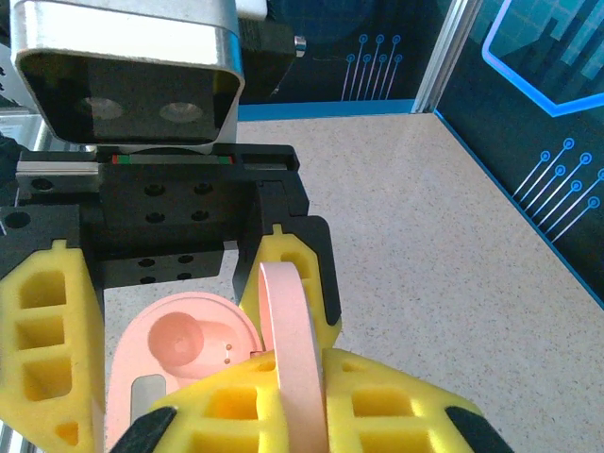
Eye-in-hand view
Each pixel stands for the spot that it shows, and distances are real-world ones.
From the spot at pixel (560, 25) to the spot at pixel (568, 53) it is 47 mm.
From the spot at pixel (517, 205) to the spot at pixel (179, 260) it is 683 mm.
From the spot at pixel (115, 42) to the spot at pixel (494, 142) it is 779 mm.
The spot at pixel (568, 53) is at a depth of 562 mm.
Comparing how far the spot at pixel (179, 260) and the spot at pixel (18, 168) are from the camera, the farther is the spot at pixel (179, 260).
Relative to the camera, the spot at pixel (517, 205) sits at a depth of 670 mm.
